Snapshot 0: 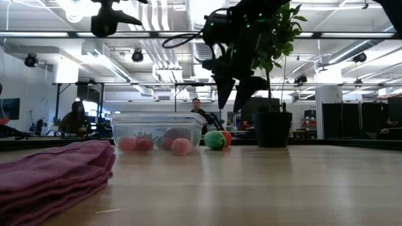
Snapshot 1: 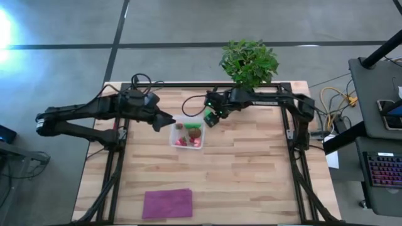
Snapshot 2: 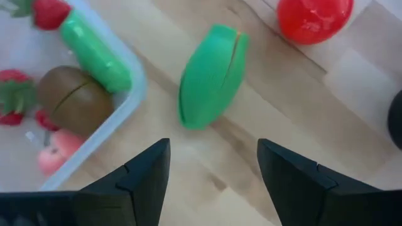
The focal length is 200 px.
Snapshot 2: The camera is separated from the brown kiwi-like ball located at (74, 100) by 16.4 cm.
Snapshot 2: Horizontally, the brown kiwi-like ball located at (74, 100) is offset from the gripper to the left.
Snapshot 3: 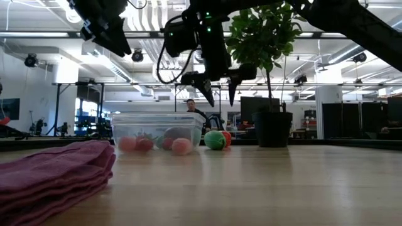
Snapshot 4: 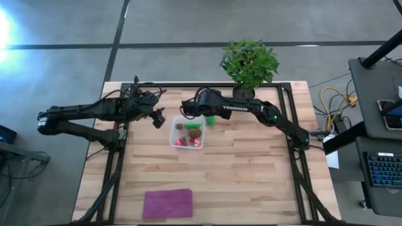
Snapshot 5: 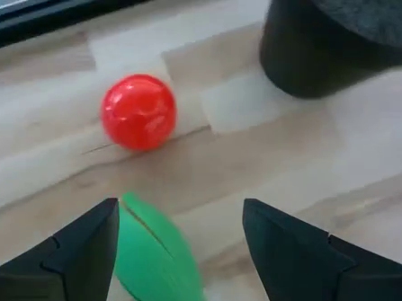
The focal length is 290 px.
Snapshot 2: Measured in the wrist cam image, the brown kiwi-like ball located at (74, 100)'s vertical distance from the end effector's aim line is 0.7 cm up.
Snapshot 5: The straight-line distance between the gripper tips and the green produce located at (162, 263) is 7.6 cm.
